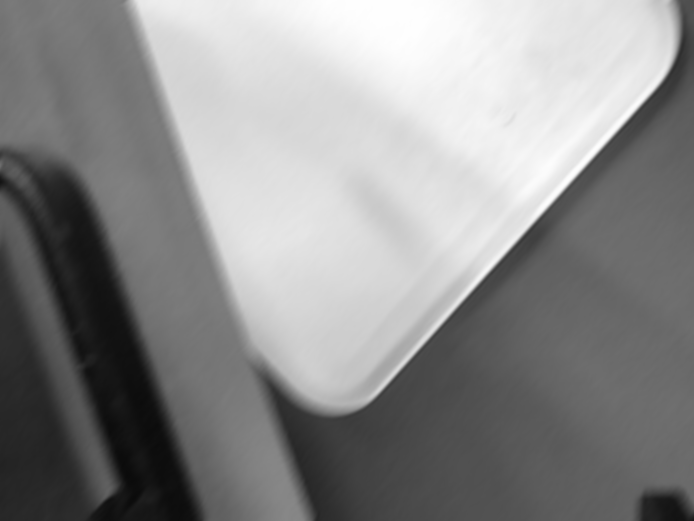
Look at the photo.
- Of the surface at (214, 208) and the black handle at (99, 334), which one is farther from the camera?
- The surface at (214, 208)
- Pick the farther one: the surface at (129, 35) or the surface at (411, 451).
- The surface at (411, 451)
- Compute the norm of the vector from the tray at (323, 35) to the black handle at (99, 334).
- 284 mm
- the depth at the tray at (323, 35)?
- 414 mm
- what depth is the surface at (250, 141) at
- 437 mm
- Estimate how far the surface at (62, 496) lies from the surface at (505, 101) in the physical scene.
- 274 mm
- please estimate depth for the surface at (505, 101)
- 384 mm
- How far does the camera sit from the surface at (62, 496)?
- 181 mm
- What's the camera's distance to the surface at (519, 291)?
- 396 mm
